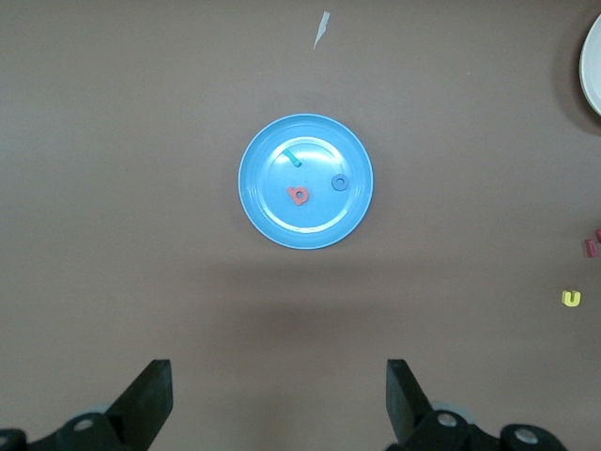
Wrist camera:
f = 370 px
What's the camera's distance to the spot at pixel column 575, row 23?
Answer:
around 51.7 cm
Locate the blue plate with one point. Don't guess: give can't see it if it isn't shown.
Answer:
column 273, row 201
